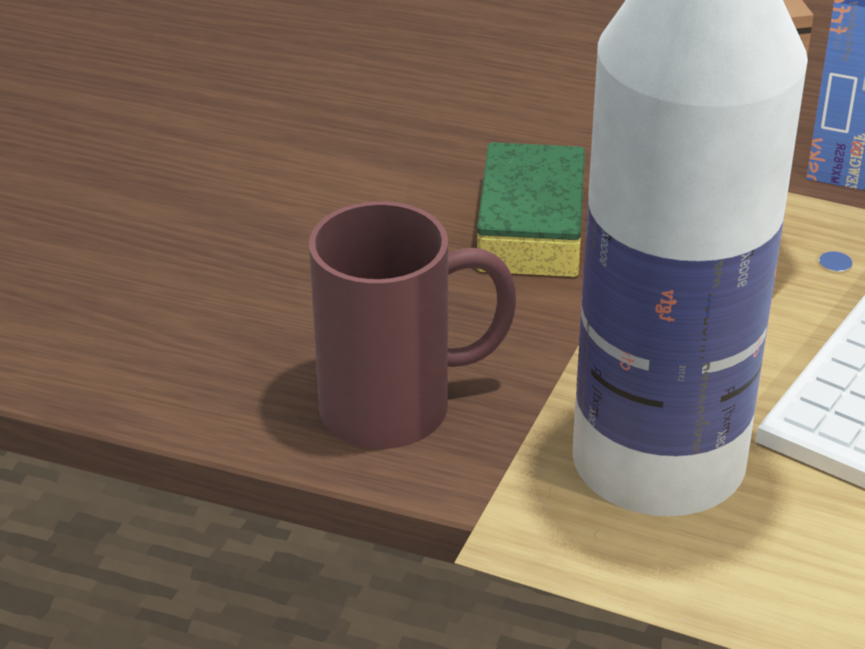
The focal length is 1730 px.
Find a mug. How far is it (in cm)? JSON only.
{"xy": [391, 321], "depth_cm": 83.0}
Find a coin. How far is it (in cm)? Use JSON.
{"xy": [835, 262], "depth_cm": 99.9}
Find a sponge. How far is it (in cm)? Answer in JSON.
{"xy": [533, 208], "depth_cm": 99.0}
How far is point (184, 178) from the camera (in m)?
1.074
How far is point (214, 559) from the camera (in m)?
2.044
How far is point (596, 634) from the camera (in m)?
1.951
